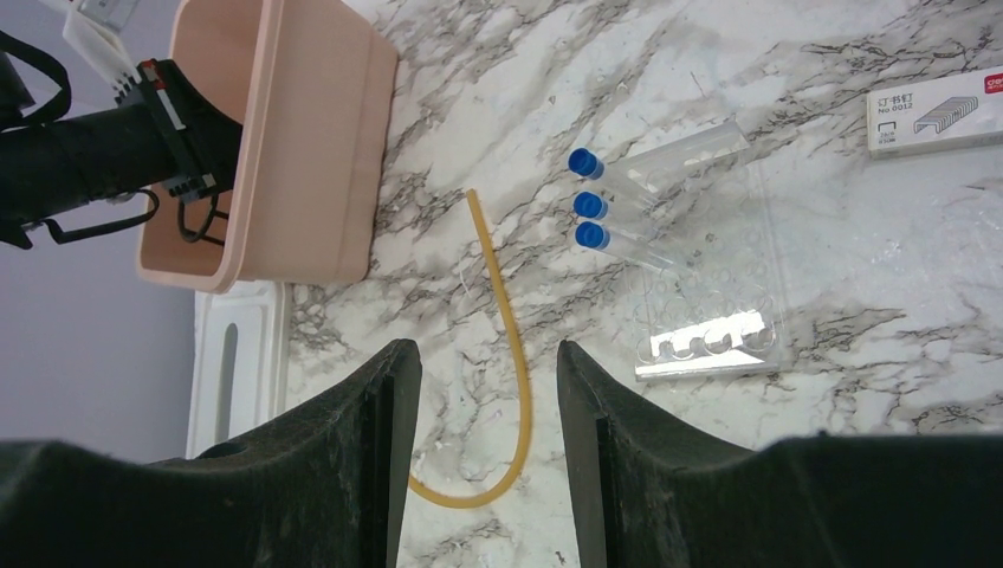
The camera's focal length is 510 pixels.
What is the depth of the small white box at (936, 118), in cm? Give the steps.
Actual span ≈ 3.2 cm
Edges: (932, 81), (940, 149)
Span in pixels = √((940 - 932)² + (149 - 81)²) = 68 px
Depth = focal length × actual span / span in pixels = 510 × 3.2 / 68 = 24.0 cm
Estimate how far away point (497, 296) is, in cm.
39.8
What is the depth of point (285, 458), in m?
0.067
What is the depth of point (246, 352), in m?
0.612
